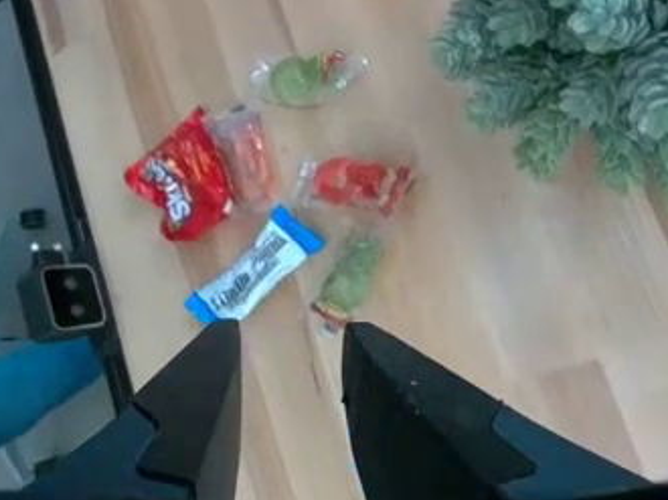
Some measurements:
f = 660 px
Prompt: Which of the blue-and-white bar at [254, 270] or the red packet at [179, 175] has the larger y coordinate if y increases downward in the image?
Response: The blue-and-white bar

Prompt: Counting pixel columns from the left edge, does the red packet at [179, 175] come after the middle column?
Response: No

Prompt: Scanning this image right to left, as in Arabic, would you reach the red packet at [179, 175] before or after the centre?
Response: After

